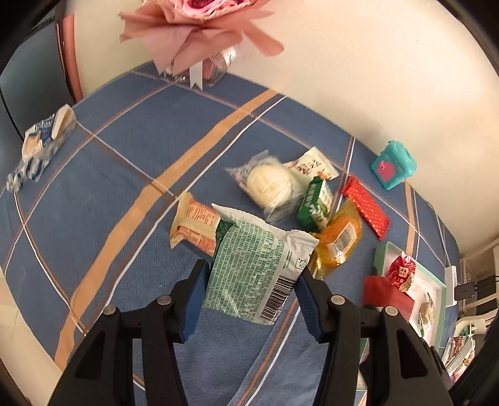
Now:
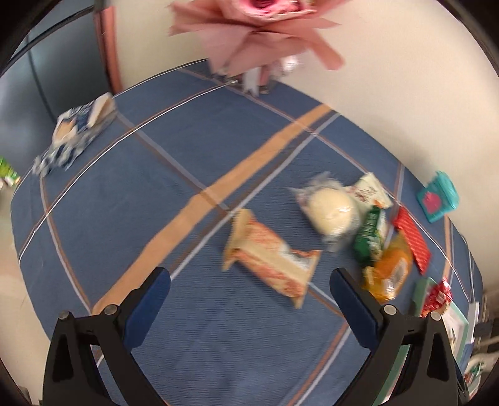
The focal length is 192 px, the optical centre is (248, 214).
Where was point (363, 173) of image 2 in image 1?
[308, 149]
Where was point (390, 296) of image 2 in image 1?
[340, 260]
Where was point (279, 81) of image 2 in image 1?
[226, 72]
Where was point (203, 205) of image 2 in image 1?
[153, 194]
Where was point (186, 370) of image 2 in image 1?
hidden
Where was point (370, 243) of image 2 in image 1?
[312, 211]
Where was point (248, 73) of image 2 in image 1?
[191, 69]
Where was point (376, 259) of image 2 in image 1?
[322, 226]
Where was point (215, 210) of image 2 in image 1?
[164, 197]
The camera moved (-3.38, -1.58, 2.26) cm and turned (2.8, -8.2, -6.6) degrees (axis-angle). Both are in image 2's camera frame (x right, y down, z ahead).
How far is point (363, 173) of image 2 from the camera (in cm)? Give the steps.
Same point in image 1: (308, 149)
Lens distortion: too large to triangulate
Estimated depth ≈ 28.9 cm
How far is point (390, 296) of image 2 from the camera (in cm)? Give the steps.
Same point in image 1: (340, 260)
Lens distortion: too large to triangulate
Estimated depth ≈ 15.8 cm
